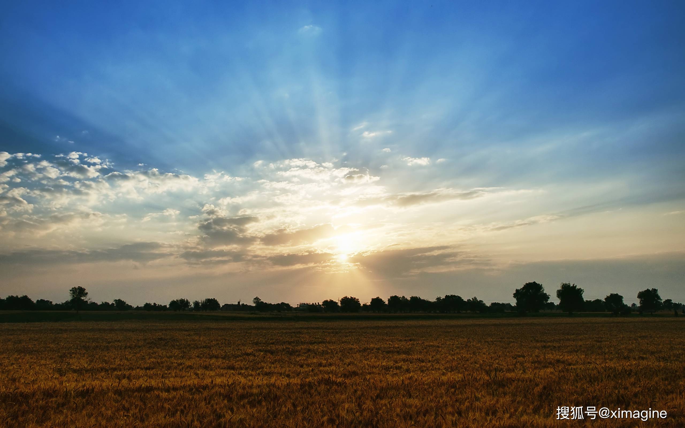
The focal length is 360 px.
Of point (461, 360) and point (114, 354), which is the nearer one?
point (461, 360)

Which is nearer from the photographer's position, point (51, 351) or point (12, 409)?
point (12, 409)

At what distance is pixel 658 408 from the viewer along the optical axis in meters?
8.81

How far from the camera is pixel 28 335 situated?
134 ft

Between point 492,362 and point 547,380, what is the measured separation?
6265 millimetres

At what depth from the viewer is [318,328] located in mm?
56906

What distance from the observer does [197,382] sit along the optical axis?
1173 centimetres

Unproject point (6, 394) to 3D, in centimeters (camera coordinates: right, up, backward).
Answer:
(-922, -495, -999)

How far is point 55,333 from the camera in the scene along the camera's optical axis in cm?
4309

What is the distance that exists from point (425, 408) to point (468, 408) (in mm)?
1074

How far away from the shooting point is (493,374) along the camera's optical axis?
1371 centimetres

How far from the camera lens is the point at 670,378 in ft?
41.5

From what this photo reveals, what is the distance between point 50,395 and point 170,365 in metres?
7.63

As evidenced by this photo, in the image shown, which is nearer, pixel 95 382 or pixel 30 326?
pixel 95 382

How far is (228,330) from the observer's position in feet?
164

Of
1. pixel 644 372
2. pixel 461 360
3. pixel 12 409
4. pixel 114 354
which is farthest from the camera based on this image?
pixel 114 354

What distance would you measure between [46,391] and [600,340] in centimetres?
3818

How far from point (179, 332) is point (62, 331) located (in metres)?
16.8

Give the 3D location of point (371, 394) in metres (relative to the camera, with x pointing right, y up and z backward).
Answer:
(0.81, -5.03, -10.14)

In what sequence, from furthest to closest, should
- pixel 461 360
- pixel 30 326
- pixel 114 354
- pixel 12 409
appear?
pixel 30 326 → pixel 114 354 → pixel 461 360 → pixel 12 409

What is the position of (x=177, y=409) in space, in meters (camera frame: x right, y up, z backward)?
(-3.92, -4.65, -8.67)

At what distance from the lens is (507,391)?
10.6m

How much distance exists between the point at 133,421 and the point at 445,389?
8.05 metres
